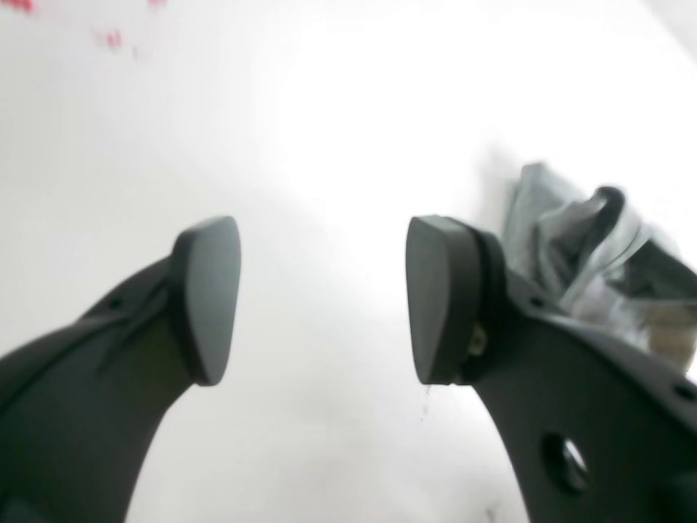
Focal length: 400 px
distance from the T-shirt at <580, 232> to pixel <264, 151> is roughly 26.0 cm
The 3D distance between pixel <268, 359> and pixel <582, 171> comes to 39.4 cm.
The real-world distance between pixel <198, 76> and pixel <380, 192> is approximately 13.6 cm.
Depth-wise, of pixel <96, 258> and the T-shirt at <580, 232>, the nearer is pixel <96, 258>.
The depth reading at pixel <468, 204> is 32.9 cm.
